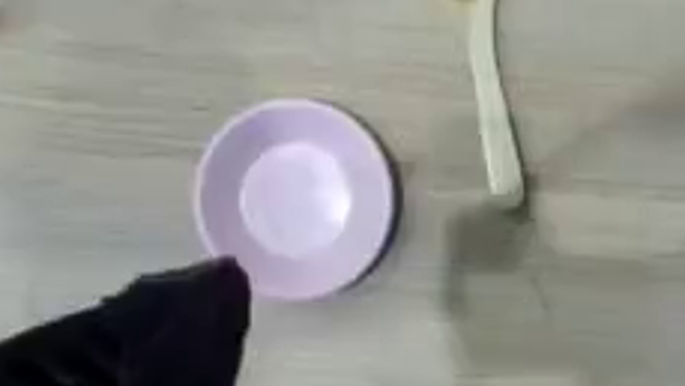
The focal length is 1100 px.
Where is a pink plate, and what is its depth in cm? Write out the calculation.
Position in the image: (291, 172)
Edge pixels: (224, 129), (373, 268)
Size in the image = √((373 − 224)² + (268 − 129)²) = 204 px
Actual size ≈ 8.0 cm
Distance from the camera = focal length × actual size / size in the image = 1100 × 8.0 / 204 = 43.1 cm
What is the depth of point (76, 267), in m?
0.45
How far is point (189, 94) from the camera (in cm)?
44.2
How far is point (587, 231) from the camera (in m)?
0.43
